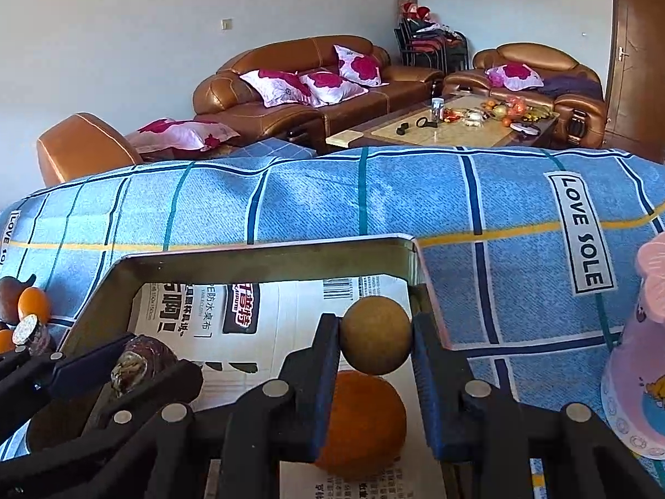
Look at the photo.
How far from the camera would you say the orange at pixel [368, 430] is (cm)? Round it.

11

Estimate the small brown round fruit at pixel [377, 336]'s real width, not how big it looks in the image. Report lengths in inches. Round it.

1

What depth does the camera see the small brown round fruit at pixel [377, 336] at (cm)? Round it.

11

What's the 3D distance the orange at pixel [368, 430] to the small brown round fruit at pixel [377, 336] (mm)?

39

